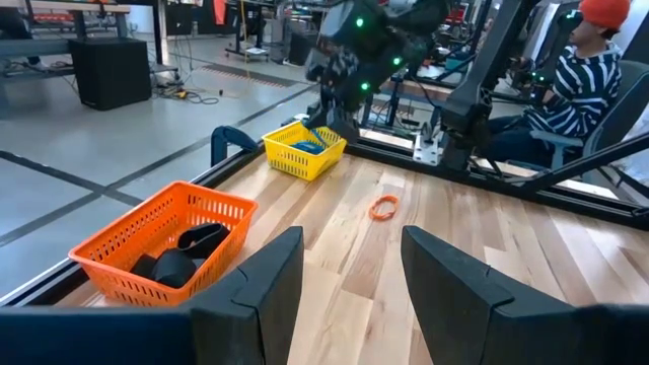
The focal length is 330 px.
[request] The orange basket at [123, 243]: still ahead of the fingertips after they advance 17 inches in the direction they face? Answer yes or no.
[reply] No.
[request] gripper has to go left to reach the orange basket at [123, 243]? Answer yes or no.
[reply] Yes.
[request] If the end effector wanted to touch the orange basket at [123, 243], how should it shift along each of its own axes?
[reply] 8.5 inches to the left, then 4.4 inches down, then 7.5 inches forward.
